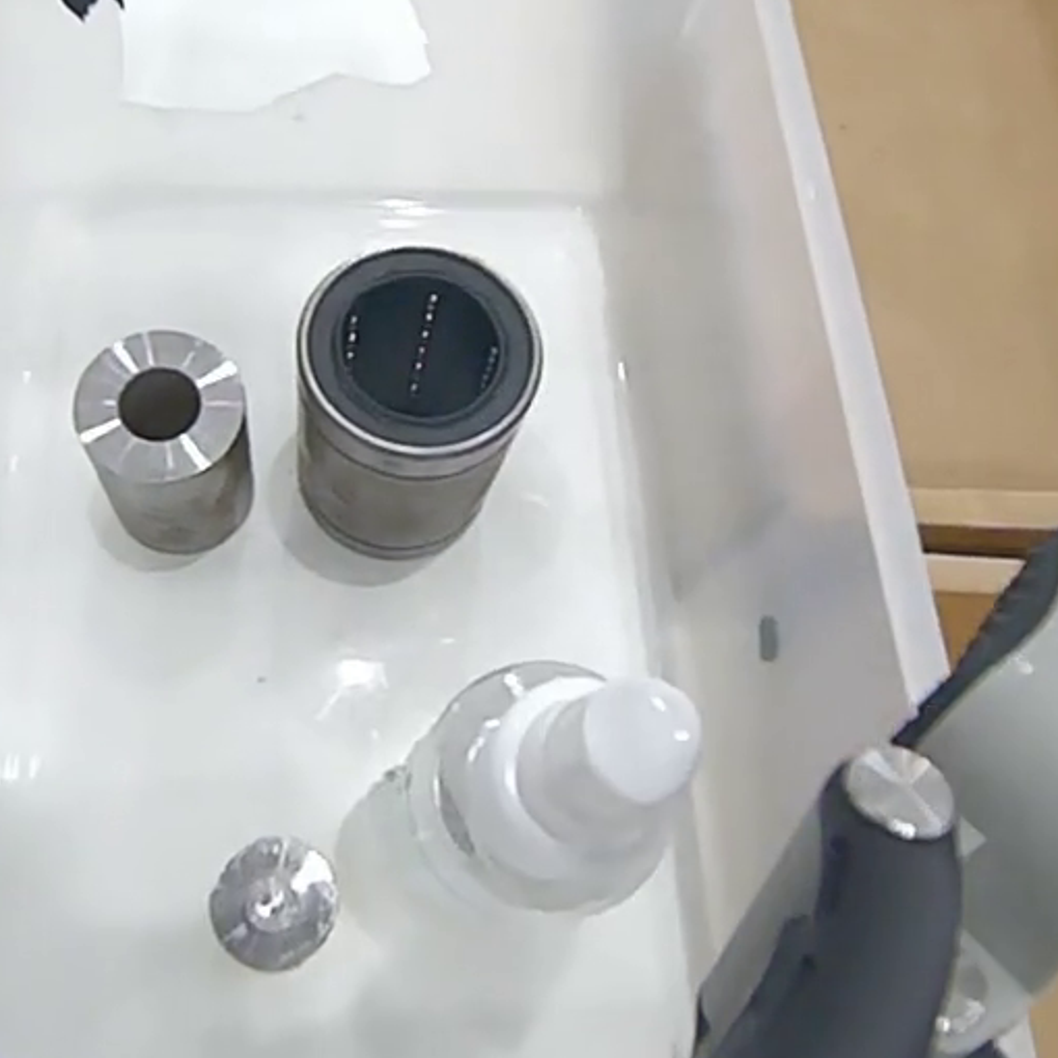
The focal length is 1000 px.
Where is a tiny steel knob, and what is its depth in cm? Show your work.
Position in the image: (266, 897)
Opposite edges: (228, 952), (325, 855)
Span in pixels = √((325 - 228)² + (952 - 855)²) = 137 px
True span ≈ 2.5 cm
Distance from the camera = focal length × true span / span in pixels = 1000 × 2.5 / 137 = 18.2 cm
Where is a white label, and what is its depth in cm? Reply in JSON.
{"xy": [266, 17], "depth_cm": 24.3}
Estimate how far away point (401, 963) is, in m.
0.233
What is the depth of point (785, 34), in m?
0.211
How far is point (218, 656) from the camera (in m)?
0.255
